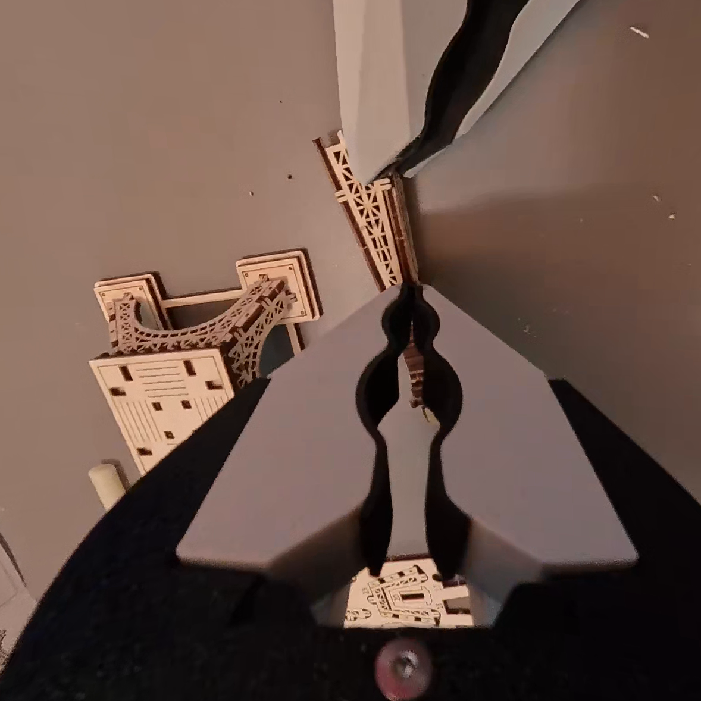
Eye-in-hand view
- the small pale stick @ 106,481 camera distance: 23.1 cm
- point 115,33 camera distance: 15.6 cm
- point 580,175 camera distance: 13.5 cm
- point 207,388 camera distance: 15.5 cm
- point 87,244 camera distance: 19.0 cm
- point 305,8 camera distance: 13.8 cm
